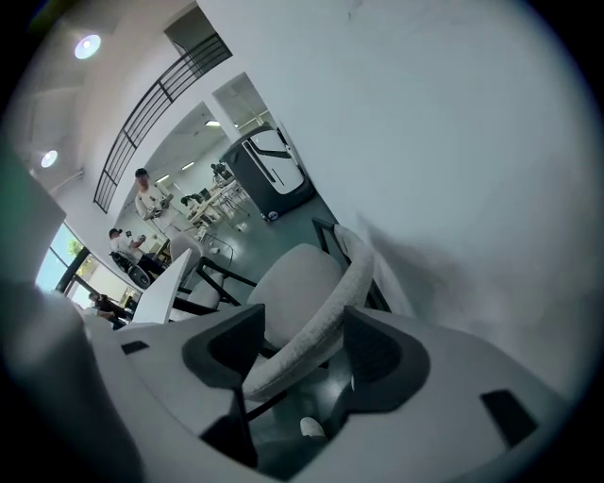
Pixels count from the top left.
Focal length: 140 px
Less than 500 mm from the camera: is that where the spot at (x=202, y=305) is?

No

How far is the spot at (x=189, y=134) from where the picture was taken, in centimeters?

About 275.9 cm

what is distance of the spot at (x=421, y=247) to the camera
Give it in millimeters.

About 213 mm

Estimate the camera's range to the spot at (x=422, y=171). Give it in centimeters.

About 13.7 cm

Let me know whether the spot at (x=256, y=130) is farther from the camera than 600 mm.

Yes

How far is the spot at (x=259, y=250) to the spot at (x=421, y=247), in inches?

About 63.7 in

